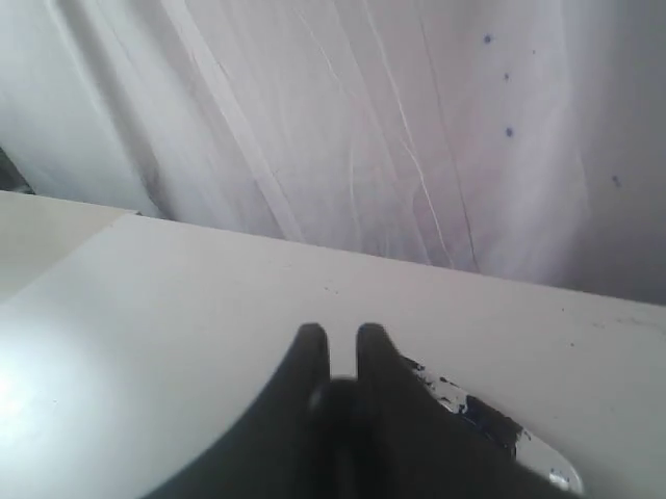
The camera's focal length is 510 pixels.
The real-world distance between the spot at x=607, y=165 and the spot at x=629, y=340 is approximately 17.3 centimetres.
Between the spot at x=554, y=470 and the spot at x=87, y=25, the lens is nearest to the spot at x=554, y=470.
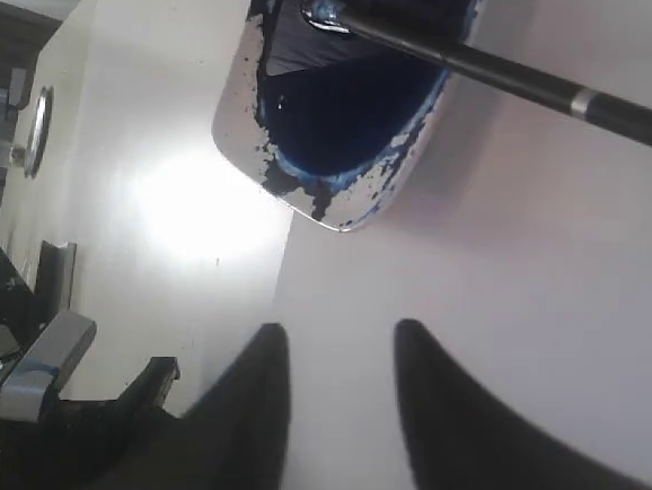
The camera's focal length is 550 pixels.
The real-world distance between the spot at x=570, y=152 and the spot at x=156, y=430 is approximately 30.3 centimetres.
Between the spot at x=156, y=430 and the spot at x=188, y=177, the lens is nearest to the spot at x=156, y=430.
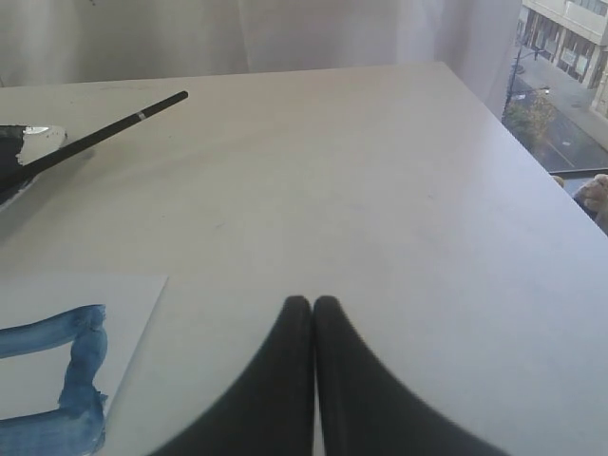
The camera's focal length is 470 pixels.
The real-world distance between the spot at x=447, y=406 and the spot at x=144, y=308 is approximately 20.9 centimetres.
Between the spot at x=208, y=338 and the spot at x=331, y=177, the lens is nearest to the spot at x=208, y=338.
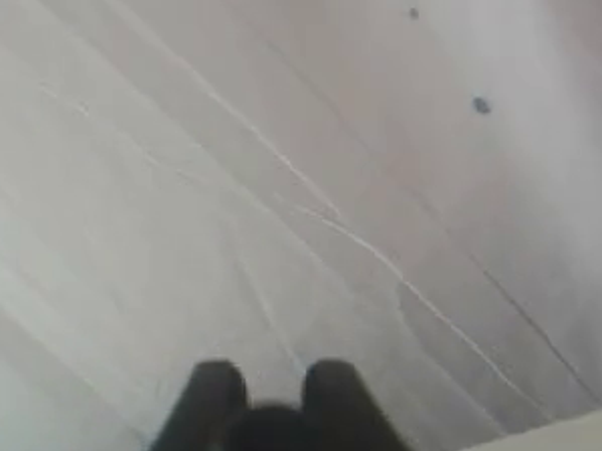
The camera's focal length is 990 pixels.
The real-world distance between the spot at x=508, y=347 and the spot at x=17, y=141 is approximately 35.9 centimetres.
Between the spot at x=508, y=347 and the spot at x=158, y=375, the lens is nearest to the spot at x=508, y=347.
